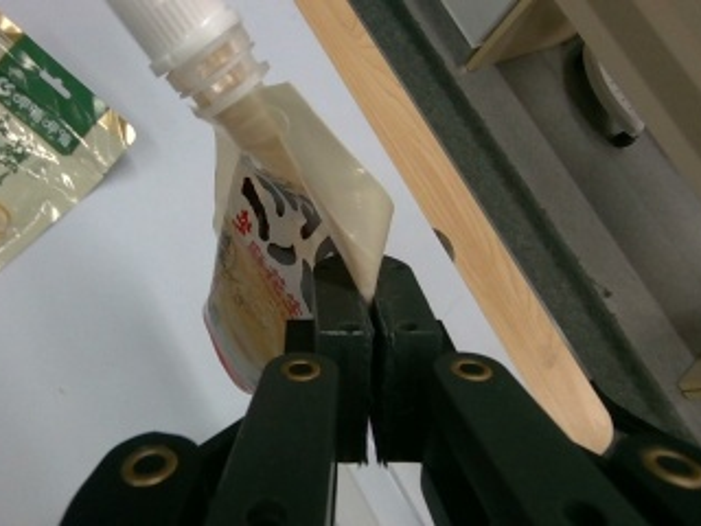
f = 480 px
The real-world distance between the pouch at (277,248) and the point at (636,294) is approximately 1674 millimetres.
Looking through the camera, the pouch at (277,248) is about 126 millimetres away.
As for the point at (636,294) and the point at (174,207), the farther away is the point at (636,294).
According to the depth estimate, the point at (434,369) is 72 millimetres from the camera.
